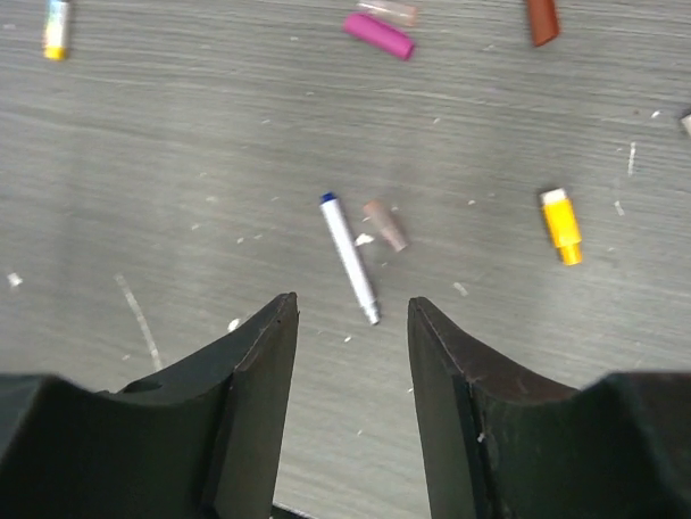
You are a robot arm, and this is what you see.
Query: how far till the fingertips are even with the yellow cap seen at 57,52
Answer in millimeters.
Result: Approx. 221 mm.
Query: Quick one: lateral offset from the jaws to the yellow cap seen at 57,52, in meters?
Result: 0.208 m to the left.
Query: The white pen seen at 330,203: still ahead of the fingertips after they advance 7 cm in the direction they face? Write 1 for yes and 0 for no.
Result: 1
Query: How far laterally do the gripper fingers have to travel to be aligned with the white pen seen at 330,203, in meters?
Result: 0.014 m to the left.
